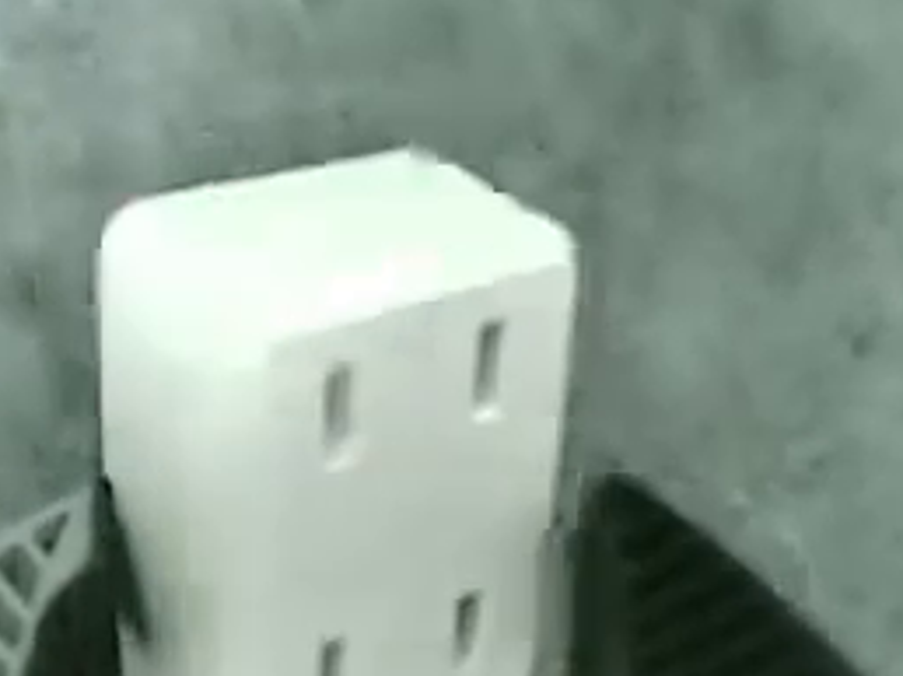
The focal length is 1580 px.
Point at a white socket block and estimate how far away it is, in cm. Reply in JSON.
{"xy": [306, 320], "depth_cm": 10.2}
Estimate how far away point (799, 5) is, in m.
0.14
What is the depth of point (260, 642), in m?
0.11
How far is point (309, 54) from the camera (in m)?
0.13
